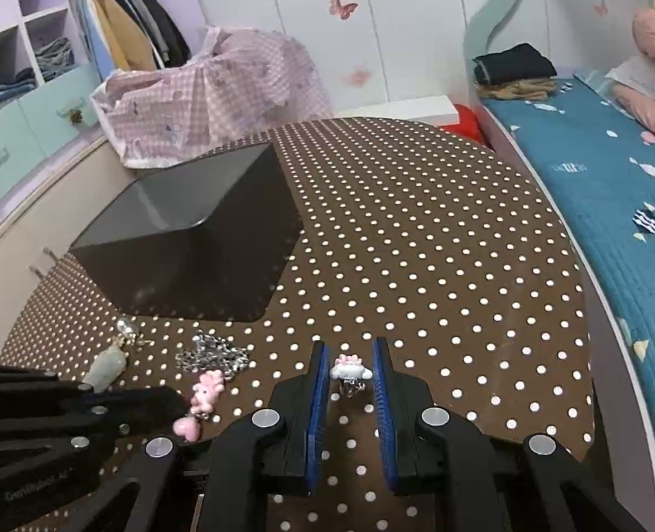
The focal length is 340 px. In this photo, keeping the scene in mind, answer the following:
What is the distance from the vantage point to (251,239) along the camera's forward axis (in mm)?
187

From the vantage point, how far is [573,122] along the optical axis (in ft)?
2.81

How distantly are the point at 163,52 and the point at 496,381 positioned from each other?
1619mm

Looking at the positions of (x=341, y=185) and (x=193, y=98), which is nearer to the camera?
(x=341, y=185)

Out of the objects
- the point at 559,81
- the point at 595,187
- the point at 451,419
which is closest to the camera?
the point at 451,419

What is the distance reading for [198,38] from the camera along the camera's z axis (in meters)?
1.27

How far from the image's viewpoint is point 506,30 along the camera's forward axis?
1.10 m

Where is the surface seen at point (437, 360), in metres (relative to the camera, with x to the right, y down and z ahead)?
(0.048, 0.042, 0.142)

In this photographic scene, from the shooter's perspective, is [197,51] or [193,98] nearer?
[193,98]

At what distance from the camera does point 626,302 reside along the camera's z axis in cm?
39.2

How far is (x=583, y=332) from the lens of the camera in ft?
0.40

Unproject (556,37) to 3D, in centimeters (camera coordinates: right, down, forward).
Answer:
(102.0, -105.4, 104.8)

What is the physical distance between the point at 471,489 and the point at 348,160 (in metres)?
0.30

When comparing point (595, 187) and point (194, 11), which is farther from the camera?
point (194, 11)

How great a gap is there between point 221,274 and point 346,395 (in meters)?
0.09

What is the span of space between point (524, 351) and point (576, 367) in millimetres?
26

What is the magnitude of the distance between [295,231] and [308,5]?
1.49 metres

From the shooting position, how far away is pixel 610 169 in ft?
2.10

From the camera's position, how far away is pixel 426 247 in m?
0.20

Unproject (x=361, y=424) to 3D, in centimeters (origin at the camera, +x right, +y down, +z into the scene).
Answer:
(1.3, 6.5, 13.1)

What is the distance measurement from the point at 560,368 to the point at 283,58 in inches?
52.98

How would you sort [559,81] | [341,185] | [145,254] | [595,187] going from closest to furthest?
[145,254], [341,185], [595,187], [559,81]

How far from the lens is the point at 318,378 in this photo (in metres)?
0.09
